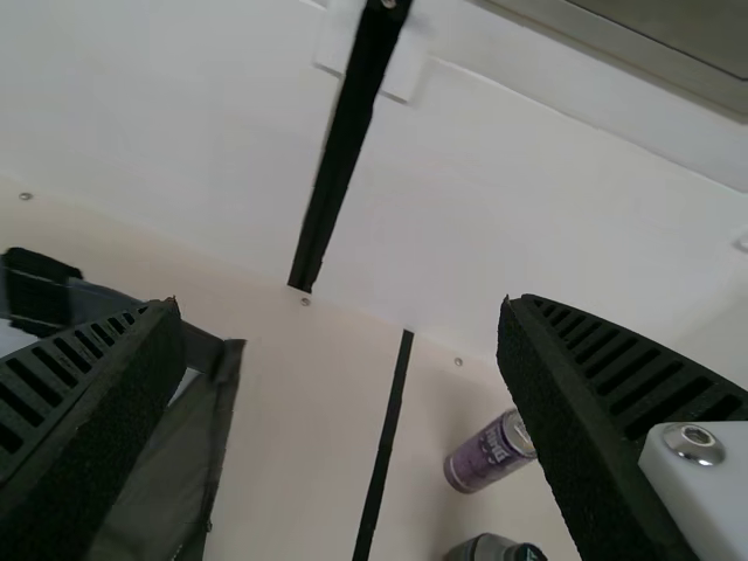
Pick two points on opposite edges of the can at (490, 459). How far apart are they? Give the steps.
True size ≈ 5.6 cm
Edge pixels: (477, 435), (500, 478)
Size in the image = √((500 − 477)² + (478 − 435)²) = 49 px
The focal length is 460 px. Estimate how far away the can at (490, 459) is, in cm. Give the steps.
Distance = focal length × true size ÷ size in the image = 460 × 5.6 ÷ 49 = 52.6 cm
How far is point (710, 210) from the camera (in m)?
0.481
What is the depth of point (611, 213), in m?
0.508
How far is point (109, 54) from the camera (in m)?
0.501
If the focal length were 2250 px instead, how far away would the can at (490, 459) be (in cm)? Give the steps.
Distance = focal length × true size ÷ size in the image = 2250 × 5.6 ÷ 49 = 257.1 cm
